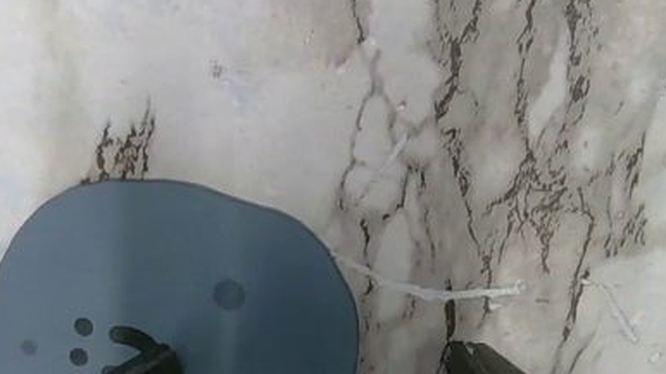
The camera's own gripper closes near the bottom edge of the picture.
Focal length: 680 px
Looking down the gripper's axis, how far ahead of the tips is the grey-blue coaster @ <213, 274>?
0.6 in.
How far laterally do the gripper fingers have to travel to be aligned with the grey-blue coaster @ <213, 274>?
Left: 0.9 in.
